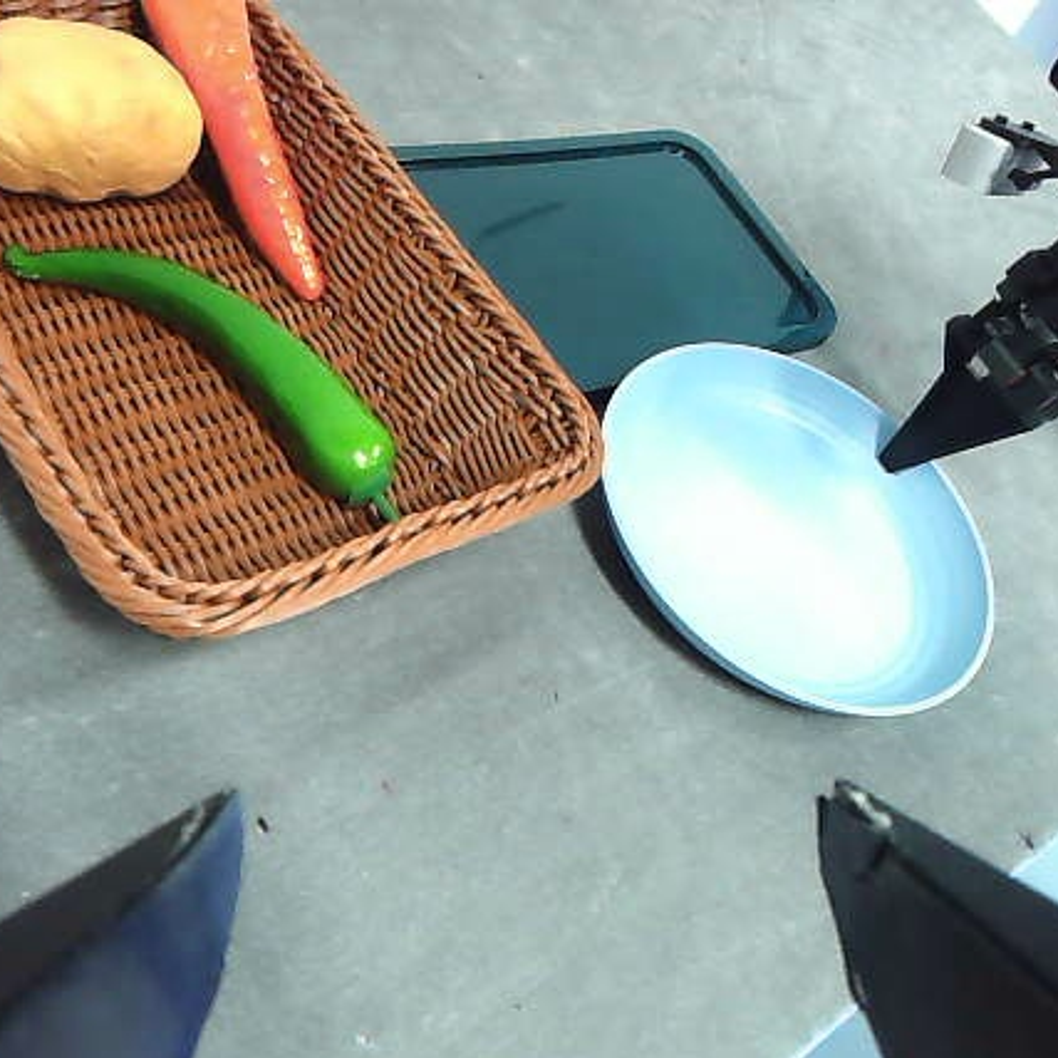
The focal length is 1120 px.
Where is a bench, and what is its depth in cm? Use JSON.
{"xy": [417, 747], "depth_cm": 39.1}
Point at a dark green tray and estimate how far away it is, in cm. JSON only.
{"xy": [618, 239], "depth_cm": 59.5}
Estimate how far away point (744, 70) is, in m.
0.758
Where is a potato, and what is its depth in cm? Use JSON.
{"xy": [68, 107], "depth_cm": 40.5}
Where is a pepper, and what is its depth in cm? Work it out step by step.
Pixel: (234, 353)
Opposite edges: (76, 248), (392, 471)
Size in pixels = sqrt((392 - 76)^2 + (471 - 248)^2) = 387 px
Physical size: about 14.3 cm
Depth = focal length * physical size / size in pixels = 1120 * 14.3 / 387 = 41.4 cm
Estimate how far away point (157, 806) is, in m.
0.346
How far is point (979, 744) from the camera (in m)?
0.500
